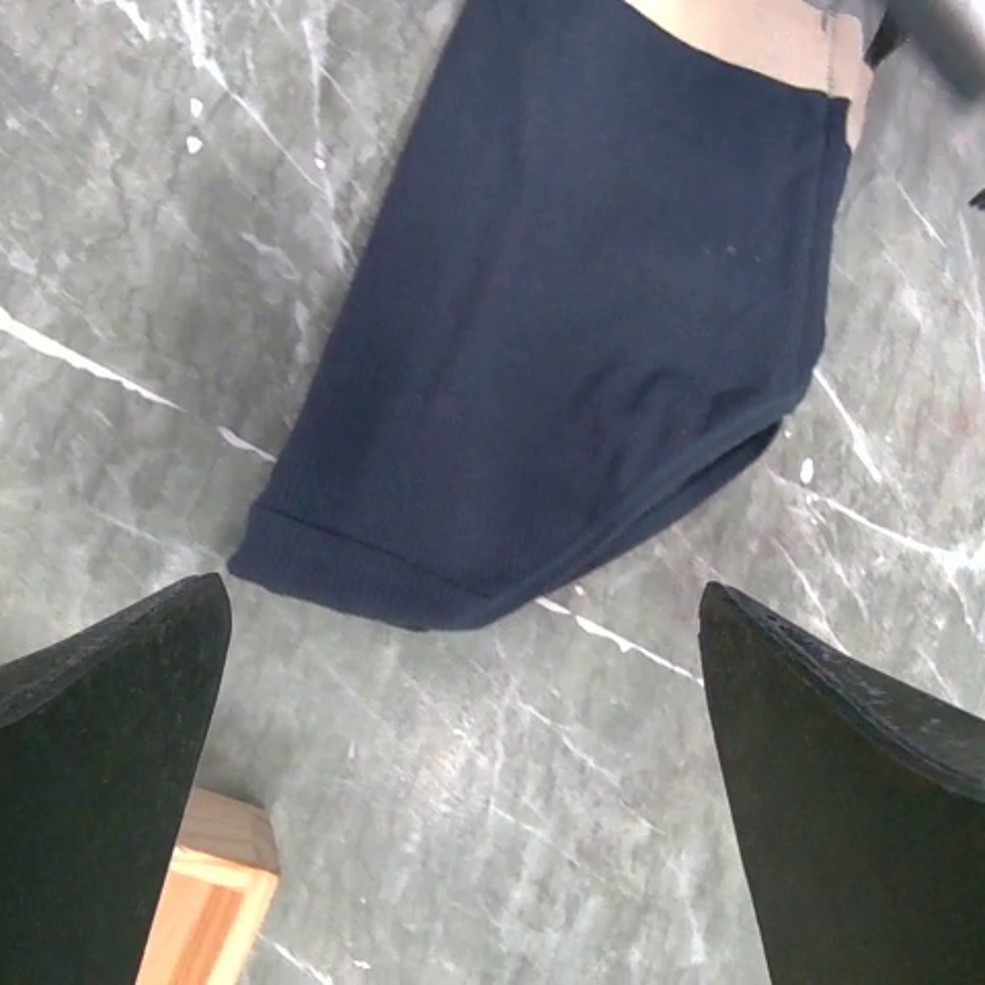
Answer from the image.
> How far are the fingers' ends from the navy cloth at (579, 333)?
15.6cm.
